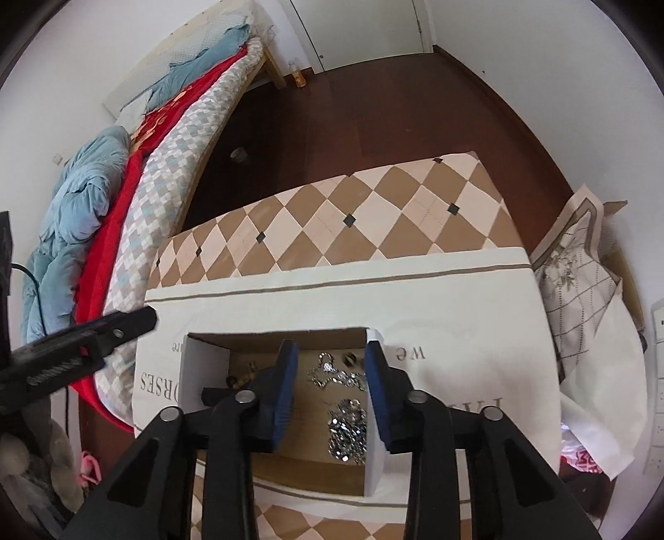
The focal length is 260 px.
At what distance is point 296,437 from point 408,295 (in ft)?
0.58

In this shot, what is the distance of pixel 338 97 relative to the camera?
1.21 m

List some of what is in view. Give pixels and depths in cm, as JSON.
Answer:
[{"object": "box", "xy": [203, 374], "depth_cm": 22.4}]

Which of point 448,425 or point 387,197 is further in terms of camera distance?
point 387,197

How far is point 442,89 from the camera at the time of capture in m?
1.00

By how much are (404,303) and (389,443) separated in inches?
7.17

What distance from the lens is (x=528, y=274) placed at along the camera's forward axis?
200 millimetres

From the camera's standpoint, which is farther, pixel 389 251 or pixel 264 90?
pixel 264 90

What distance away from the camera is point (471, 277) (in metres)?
0.22

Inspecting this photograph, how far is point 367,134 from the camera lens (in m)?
0.99

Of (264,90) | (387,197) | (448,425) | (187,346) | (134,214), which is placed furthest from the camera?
(264,90)

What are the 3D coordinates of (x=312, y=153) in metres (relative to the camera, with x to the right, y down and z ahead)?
(-0.080, -0.582, 1.050)

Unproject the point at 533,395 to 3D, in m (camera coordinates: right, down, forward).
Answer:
(0.184, 0.102, 0.160)

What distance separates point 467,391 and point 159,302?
0.44 metres

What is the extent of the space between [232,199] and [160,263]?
2.659 ft

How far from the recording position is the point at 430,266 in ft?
0.78

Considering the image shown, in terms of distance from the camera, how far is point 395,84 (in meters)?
1.12

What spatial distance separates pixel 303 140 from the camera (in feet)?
3.66
